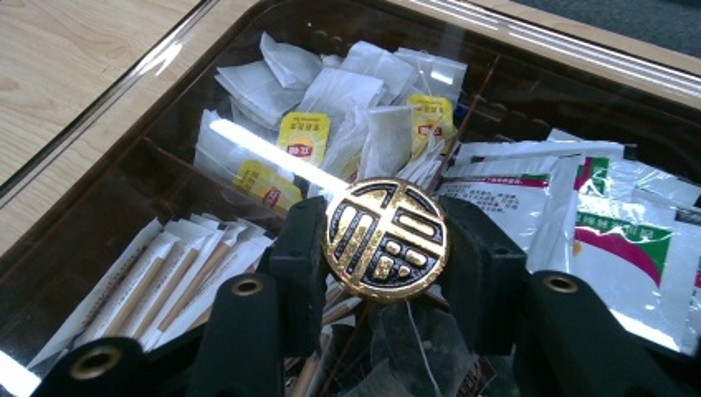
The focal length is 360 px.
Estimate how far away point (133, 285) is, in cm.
15.1
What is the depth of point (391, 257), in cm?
8.7
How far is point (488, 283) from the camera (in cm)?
7.1
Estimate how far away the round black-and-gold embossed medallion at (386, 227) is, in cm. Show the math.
True size ≈ 3.1 cm
Endpoints: (386, 179), (386, 301)
Size in pixels = 301 - 179 = 122 px
Distance = focal length · true size / size in pixels = 360 · 3.1 / 122 = 9.1 cm
